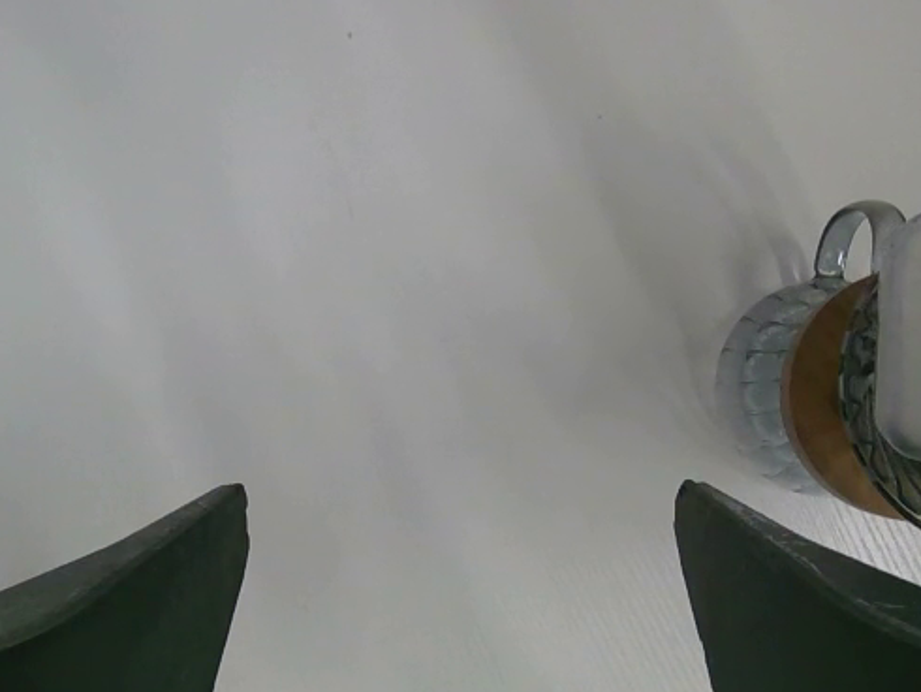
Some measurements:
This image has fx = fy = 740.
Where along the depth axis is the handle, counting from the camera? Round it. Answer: It's 0.37 metres away.
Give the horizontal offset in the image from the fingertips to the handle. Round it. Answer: 0.19 metres to the right or so.
